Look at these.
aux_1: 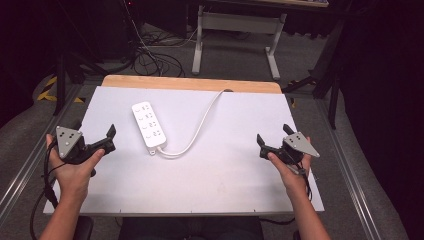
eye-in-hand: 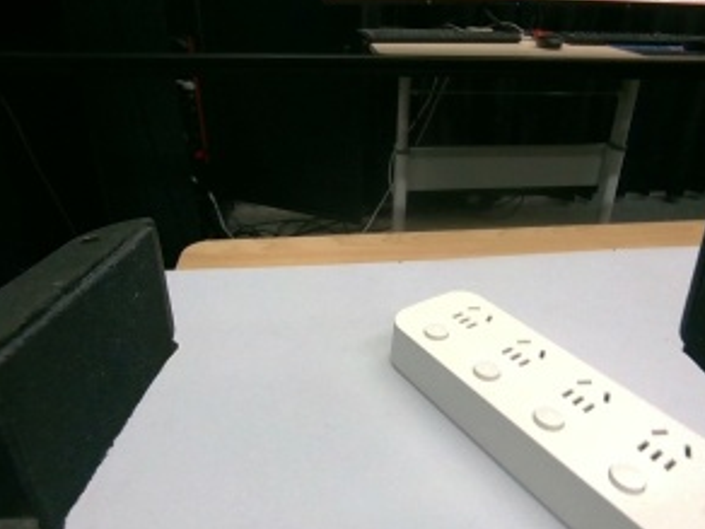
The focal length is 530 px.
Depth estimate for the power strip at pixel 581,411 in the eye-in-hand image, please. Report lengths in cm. 24.8
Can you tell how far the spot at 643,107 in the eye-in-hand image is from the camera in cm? 231.6
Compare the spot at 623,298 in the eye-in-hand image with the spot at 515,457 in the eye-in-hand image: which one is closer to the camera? spot at 515,457 in the eye-in-hand image
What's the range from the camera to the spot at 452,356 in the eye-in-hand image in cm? 29.0
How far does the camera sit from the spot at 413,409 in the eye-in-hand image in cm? 29.8
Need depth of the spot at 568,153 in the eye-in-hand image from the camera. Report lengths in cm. 184.8
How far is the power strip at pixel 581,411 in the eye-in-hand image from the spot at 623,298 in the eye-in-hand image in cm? 19.2
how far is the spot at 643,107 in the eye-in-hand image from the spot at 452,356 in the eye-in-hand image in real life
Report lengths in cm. 252.3
